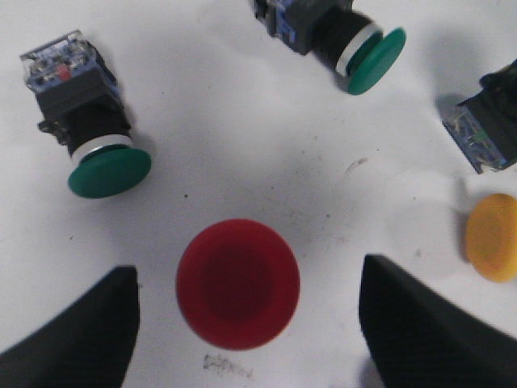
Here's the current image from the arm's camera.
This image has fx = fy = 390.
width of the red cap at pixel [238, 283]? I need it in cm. It measures about 4.1 cm.
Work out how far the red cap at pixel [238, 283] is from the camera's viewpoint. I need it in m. It's roughly 0.126 m from the lens.
